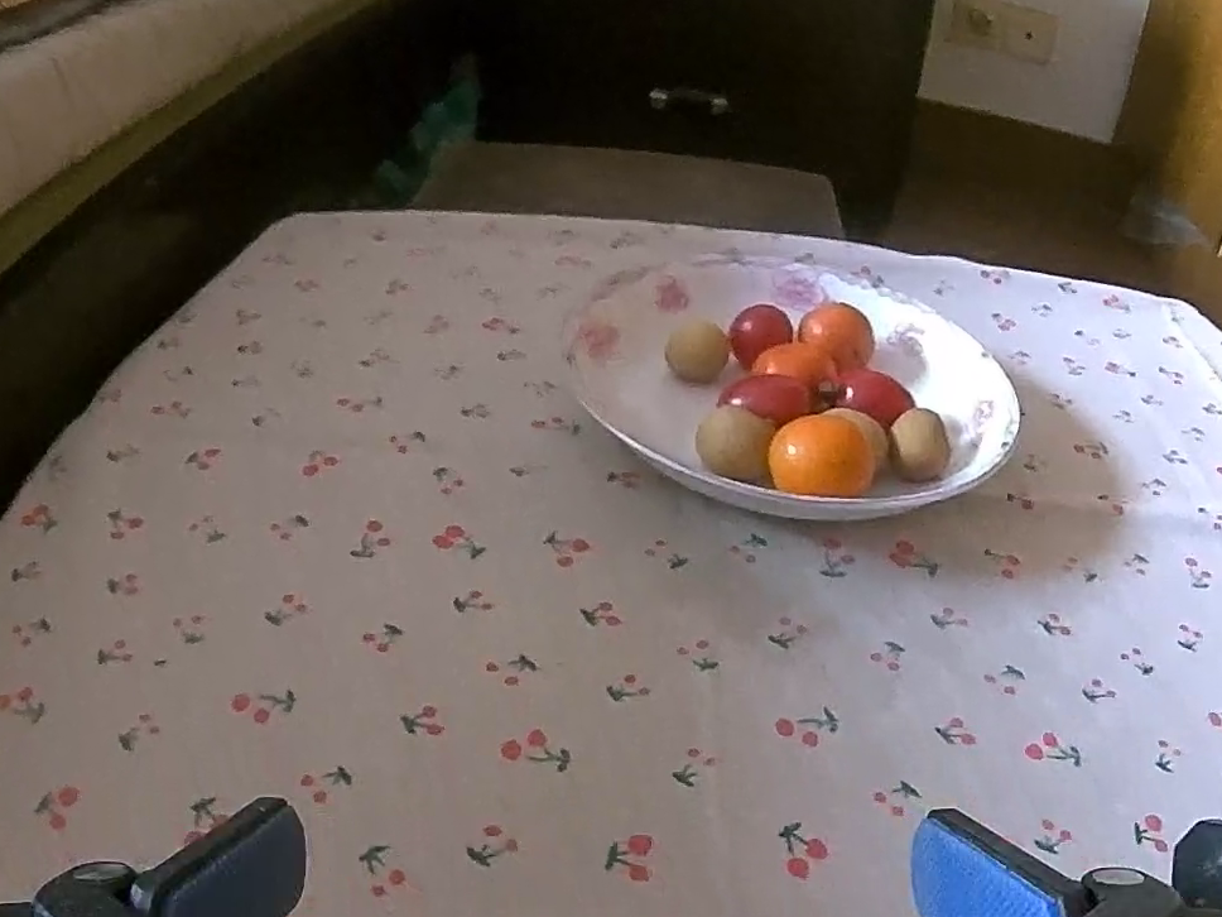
Question: Is the breadth of the tangerine at (823,454) smaller than 3 inches? Format: JSON
Answer: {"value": true}

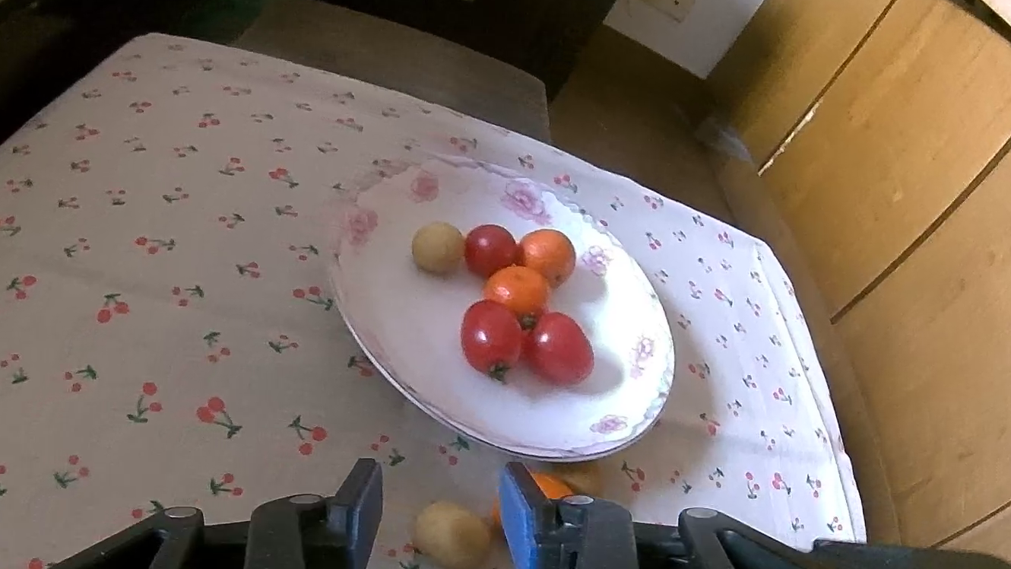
Question: Is the breadth of the red tomato at (558,352) smaller than 0.8 inches? Format: JSON
Answer: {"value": false}

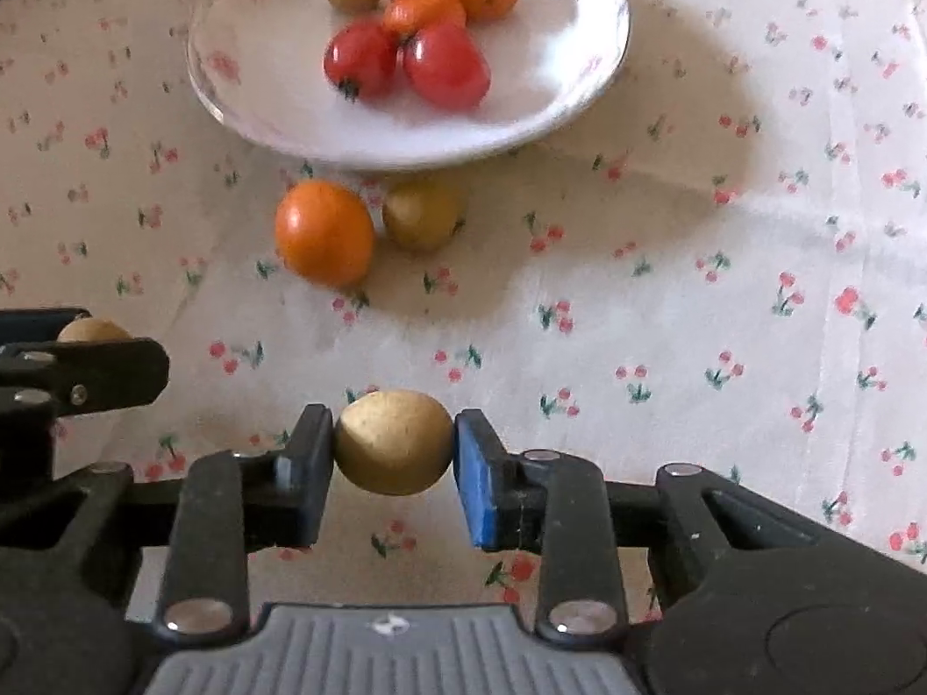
Question: Is the breadth of the orange at (322,218) smaller than 0.6 inches? Format: JSON
Answer: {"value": false}

